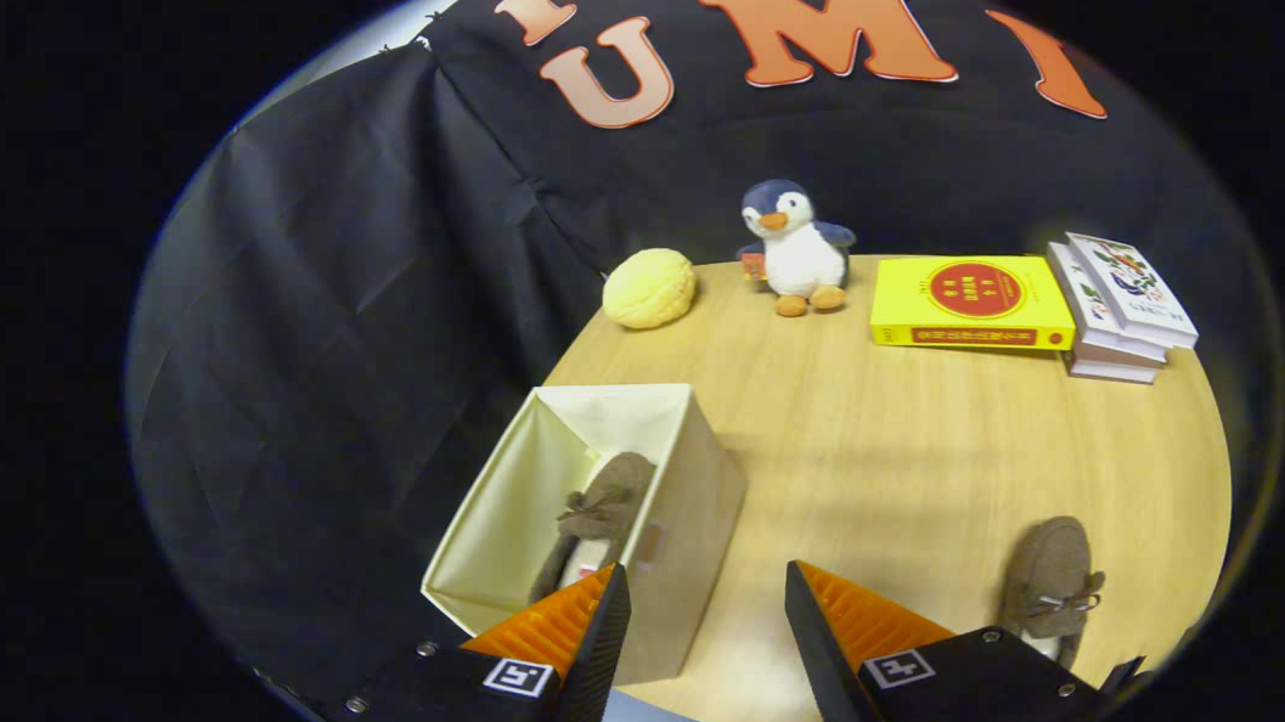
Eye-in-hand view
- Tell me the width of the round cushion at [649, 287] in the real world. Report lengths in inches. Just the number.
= 6.3
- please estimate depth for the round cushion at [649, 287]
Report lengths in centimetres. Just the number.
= 61.6
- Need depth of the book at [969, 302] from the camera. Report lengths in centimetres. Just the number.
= 40.4
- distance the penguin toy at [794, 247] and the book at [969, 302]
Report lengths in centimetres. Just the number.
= 26.1
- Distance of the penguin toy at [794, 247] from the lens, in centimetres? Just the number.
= 52.1
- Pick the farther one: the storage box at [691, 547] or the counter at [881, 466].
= counter
